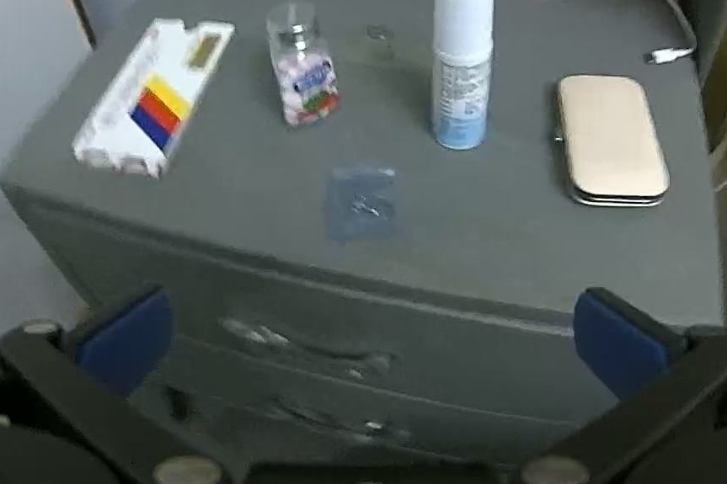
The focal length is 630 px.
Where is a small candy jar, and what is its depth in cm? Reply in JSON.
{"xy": [305, 79], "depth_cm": 38.6}
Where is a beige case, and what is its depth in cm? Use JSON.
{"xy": [612, 140], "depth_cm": 36.7}
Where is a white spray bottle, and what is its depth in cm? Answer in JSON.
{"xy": [461, 55], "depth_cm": 34.1}
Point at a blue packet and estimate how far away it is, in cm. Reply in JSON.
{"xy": [363, 203], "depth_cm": 37.0}
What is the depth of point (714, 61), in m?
0.422
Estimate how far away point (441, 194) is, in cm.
37.1
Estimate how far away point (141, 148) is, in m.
0.392
